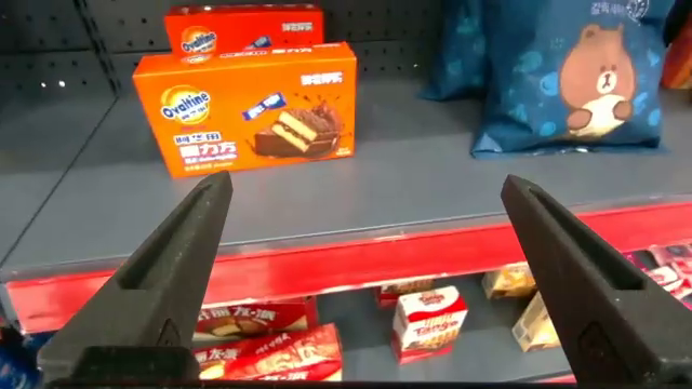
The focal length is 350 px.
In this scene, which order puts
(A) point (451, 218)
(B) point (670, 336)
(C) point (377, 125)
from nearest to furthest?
(B) point (670, 336), (A) point (451, 218), (C) point (377, 125)

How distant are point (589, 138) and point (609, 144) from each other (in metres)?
0.03

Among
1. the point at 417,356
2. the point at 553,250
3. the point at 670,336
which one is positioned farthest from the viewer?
the point at 417,356

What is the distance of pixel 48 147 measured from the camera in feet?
1.20

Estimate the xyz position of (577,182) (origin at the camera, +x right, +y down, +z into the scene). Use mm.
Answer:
(222, -13, 331)

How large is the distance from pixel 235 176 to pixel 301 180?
6.4 cm

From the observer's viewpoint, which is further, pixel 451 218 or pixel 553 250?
pixel 451 218

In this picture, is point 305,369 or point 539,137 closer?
point 539,137

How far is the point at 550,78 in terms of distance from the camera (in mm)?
325

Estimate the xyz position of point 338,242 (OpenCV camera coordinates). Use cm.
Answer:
(-0.4, 3.8, 28.2)

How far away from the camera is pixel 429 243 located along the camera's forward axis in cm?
29.4

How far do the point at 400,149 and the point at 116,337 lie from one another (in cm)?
33.8

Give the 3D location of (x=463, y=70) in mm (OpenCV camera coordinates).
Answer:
(146, -153, 428)

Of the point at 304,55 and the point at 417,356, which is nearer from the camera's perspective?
the point at 304,55

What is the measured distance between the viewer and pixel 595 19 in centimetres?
30.8

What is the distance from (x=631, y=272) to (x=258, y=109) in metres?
0.29

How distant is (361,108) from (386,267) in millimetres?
234

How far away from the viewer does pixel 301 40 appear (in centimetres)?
44.3

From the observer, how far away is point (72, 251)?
0.26m

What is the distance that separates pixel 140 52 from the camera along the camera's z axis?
444 mm

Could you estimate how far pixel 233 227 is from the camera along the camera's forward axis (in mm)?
285

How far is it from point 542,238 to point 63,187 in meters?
0.38

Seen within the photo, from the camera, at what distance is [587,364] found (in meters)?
0.08
